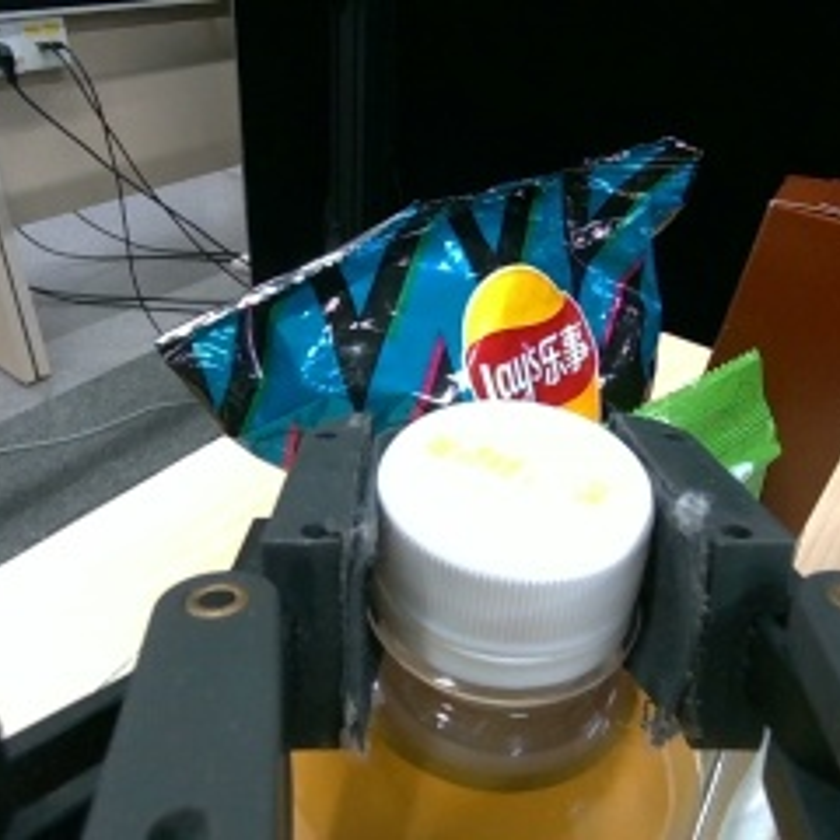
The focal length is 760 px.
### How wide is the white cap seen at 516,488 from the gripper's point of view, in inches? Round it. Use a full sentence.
The span of the white cap seen at 516,488 from edge to edge is 1 in.

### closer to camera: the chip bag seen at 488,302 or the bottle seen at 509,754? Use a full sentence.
Comparing the chip bag seen at 488,302 with the bottle seen at 509,754, the nearer to the camera is the bottle.

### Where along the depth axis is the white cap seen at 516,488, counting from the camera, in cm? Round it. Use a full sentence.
In camera coordinates, the white cap seen at 516,488 has a depth of 9 cm.

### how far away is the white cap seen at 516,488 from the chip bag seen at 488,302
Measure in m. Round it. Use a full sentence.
Between the chip bag seen at 488,302 and the white cap seen at 516,488, the distance is 0.12 m.

